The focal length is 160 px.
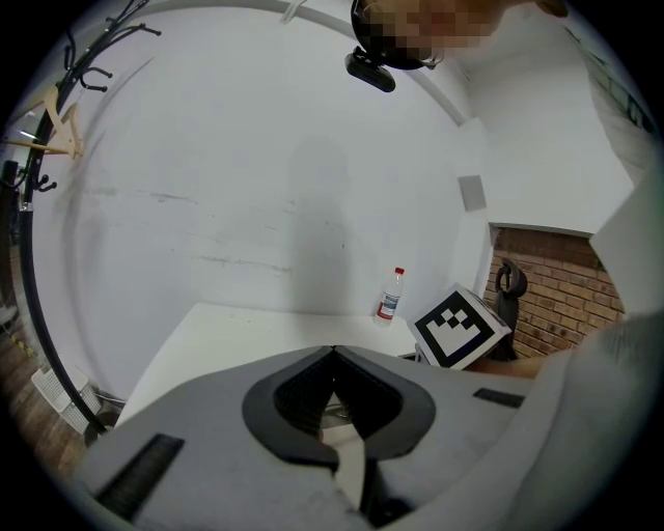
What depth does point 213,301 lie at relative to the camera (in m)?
0.408

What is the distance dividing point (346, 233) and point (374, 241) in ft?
0.418

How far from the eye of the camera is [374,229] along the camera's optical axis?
1.937ft

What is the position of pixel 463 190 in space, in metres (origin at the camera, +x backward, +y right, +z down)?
(-0.799, 0.861, -0.490)

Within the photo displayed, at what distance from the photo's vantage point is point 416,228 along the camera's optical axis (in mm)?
685

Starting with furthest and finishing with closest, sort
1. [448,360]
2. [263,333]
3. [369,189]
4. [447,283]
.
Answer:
[447,283], [369,189], [263,333], [448,360]

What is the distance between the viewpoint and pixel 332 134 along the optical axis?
1.503 feet

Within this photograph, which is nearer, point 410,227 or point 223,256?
point 223,256

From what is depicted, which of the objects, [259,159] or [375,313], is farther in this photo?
[375,313]

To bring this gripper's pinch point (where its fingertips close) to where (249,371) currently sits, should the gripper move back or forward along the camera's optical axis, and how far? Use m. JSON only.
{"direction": "back", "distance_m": 0.045}

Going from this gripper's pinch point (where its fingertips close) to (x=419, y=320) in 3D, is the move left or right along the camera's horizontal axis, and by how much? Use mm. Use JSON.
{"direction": "right", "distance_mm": 77}

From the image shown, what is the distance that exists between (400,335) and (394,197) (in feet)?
1.830

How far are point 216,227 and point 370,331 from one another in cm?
60.2

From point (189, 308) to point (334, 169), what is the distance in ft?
2.162

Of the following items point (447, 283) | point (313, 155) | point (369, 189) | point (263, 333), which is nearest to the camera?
point (263, 333)

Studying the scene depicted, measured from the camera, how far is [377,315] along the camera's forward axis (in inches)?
22.76

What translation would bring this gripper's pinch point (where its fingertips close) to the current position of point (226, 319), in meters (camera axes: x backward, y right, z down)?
(-0.255, -0.296, 0.098)

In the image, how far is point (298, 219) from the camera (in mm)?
476

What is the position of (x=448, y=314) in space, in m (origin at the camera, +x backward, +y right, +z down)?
(-0.120, 0.106, 0.046)

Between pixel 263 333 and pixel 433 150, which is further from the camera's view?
pixel 433 150

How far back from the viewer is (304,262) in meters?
0.508

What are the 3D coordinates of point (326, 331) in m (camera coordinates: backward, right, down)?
(-0.460, -0.020, 0.208)

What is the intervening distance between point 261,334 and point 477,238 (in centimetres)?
122.5

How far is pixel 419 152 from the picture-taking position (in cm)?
62.6

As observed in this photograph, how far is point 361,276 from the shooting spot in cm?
60.5

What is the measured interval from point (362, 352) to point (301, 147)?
563 millimetres

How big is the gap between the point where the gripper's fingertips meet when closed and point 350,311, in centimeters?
52.6
